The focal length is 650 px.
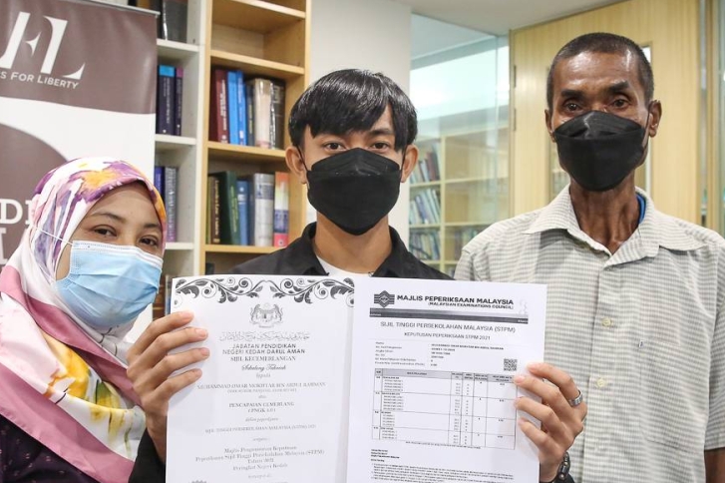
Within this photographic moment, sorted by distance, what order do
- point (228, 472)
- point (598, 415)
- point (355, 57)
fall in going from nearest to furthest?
point (228, 472) < point (598, 415) < point (355, 57)

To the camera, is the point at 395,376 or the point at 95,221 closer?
the point at 395,376

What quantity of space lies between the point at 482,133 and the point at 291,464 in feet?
15.1

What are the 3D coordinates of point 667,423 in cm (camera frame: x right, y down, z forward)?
(56, 34, 123)

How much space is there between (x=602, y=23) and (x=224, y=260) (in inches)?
119

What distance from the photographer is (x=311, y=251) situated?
4.47ft

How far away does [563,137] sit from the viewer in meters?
1.40

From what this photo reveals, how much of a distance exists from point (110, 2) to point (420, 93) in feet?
11.2

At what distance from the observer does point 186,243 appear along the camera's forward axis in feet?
9.94

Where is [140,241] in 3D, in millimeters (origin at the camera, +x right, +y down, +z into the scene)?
(-464, -1, 1324)

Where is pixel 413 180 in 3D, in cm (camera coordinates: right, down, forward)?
(43, -53, 565)

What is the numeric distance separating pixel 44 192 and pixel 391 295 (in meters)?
0.80

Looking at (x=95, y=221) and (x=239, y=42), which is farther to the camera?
(x=239, y=42)

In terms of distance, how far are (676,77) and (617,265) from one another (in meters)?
3.34

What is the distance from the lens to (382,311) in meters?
1.03

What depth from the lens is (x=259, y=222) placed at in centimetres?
333

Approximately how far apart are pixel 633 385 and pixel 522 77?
162 inches

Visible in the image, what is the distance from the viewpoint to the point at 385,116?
1340 millimetres

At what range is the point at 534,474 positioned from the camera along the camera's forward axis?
3.34 ft

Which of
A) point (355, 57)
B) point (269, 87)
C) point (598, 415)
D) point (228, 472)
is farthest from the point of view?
point (355, 57)

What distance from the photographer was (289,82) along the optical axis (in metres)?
3.48

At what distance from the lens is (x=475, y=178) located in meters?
5.35

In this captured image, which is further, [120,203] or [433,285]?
[120,203]
